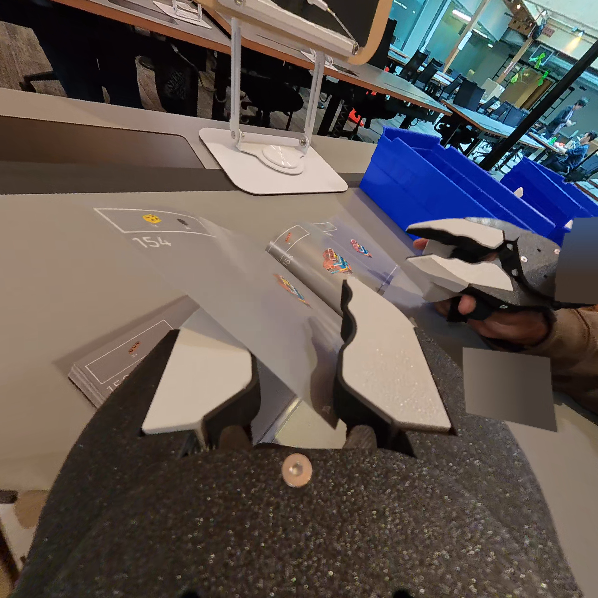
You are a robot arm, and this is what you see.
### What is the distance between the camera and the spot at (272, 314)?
10.8 centimeters

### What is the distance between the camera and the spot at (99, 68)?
140.8 centimeters

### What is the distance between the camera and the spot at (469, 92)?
375.5 centimeters

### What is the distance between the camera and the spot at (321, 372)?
9.6 centimeters

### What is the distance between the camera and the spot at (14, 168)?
23.3 centimeters

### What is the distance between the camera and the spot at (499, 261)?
25.6 centimeters

